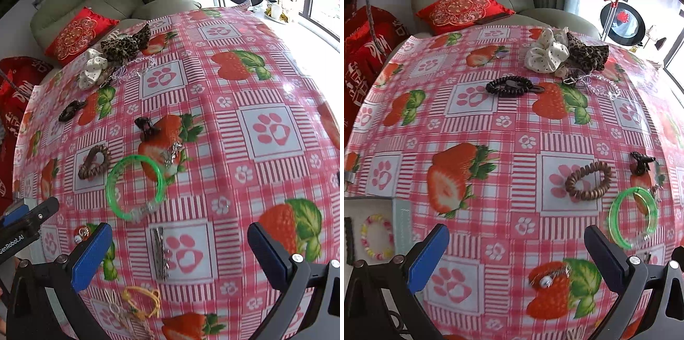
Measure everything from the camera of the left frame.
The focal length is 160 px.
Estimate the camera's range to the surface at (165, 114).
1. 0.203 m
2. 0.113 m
1. 0.203 m
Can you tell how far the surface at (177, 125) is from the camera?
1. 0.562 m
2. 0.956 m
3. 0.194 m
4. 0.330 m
3. 0.194 m
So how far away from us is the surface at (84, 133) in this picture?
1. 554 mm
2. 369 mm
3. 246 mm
3. 246 mm
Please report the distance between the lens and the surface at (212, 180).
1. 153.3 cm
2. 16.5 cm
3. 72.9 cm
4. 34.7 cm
2. 16.5 cm
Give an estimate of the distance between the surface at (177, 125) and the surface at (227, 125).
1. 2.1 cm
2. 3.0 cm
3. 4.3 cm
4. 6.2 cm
4. 6.2 cm
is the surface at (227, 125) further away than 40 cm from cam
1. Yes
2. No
2. No
